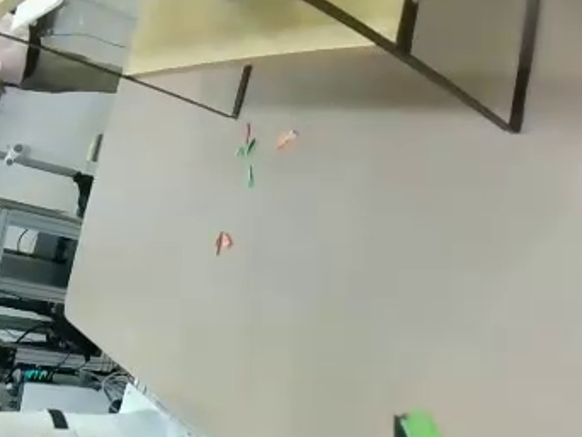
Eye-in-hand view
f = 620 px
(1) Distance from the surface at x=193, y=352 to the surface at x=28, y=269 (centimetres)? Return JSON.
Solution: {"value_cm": 199.5}
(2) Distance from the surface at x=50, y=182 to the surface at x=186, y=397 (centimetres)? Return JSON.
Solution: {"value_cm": 242.6}
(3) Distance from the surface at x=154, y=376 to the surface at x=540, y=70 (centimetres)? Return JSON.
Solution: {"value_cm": 77.7}
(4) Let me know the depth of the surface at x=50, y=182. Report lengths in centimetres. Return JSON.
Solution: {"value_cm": 302.6}
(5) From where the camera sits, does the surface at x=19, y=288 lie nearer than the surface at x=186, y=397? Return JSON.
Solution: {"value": false}
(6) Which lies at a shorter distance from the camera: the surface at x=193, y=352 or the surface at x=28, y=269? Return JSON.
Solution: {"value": "surface at x=193, y=352"}
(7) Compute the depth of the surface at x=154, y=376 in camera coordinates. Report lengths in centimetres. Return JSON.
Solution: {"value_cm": 100.1}
